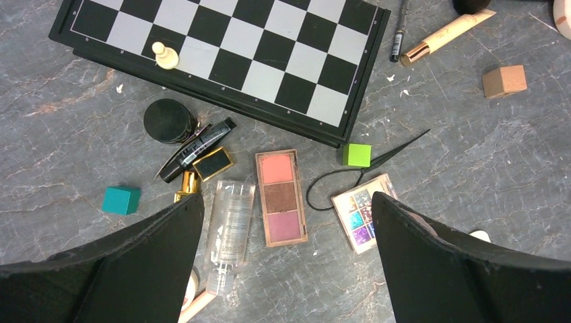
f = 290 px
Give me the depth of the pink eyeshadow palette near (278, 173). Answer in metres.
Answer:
0.329 m.
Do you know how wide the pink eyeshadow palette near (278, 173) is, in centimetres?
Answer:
Looks like 4.5 cm.
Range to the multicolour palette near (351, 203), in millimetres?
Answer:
It's 334 mm away.
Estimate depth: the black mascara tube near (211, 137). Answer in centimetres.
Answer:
It's roughly 31.0 cm from the lens.
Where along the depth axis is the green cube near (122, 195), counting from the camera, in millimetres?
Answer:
Maybe 295 mm.
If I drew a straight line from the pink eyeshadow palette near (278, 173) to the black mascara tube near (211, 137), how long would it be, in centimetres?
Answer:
About 8.3 cm apart.
